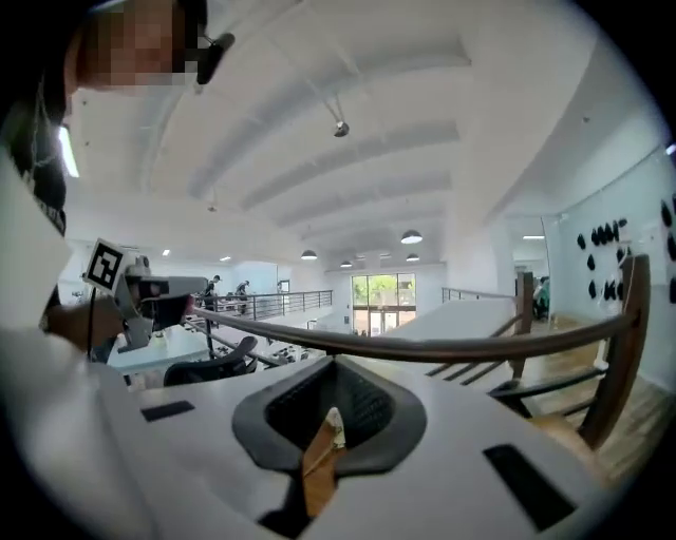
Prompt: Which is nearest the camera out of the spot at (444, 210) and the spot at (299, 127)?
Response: The spot at (299, 127).

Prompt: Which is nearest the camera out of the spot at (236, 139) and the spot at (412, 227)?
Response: The spot at (236, 139).

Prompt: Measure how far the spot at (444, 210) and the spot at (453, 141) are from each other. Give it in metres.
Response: Around 2.51m.

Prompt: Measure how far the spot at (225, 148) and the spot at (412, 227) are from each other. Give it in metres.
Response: Around 5.37m.

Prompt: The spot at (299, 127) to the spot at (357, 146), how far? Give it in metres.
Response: Around 1.03m.

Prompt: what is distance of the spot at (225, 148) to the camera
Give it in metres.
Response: Around 1.85m.

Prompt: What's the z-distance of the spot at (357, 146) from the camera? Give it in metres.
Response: Around 2.32m.

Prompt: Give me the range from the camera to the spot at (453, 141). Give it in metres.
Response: Around 1.86m.

